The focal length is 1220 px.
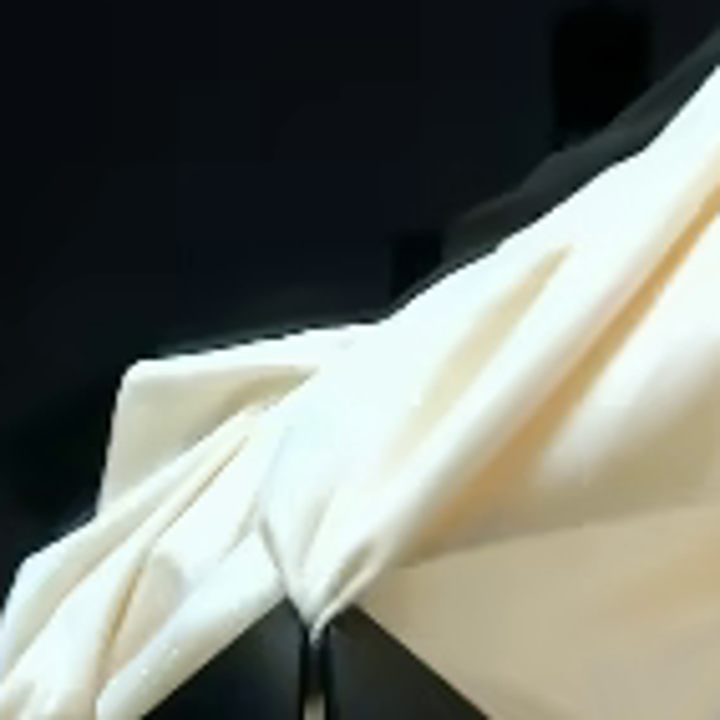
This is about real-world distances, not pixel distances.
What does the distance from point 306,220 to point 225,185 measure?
0.074 ft

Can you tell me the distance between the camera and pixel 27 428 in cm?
33.7

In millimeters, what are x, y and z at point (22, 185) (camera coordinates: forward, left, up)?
(319, 89, 46)

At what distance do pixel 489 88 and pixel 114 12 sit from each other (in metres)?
0.095

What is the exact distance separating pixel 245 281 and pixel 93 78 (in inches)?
2.50

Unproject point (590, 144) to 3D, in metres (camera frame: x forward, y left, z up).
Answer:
(0.283, -0.052, 0.049)

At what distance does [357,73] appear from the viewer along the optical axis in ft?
0.959

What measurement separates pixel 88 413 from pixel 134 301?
1.40 inches

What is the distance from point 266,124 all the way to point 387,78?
0.032m

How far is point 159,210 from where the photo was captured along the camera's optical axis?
1.025 ft

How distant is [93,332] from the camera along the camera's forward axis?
1.067 ft

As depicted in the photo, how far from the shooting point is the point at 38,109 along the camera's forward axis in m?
0.313

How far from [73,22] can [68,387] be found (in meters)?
0.096

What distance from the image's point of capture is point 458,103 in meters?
0.288

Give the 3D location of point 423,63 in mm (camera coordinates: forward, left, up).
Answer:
(288, -15, 69)

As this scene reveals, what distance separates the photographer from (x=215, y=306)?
12.41 inches

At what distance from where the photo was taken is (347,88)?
294 millimetres

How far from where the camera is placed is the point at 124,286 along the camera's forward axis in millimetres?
320
